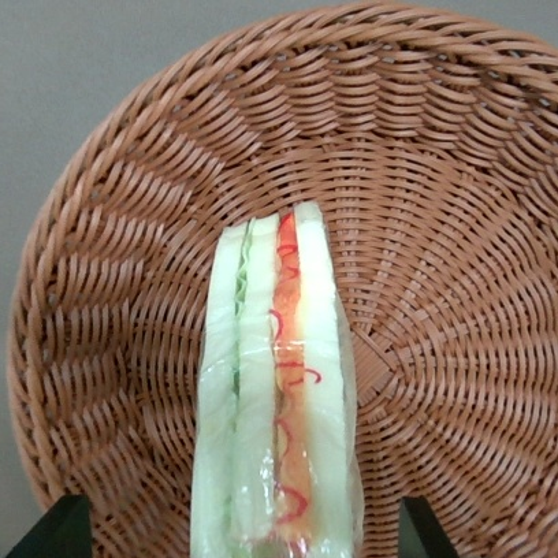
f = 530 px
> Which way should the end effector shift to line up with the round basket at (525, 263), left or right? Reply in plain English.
To line up with the round basket, the gripper must shift right.
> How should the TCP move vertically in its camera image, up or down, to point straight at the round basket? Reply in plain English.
Pointing the TCP at the round basket means moving it in the image up.
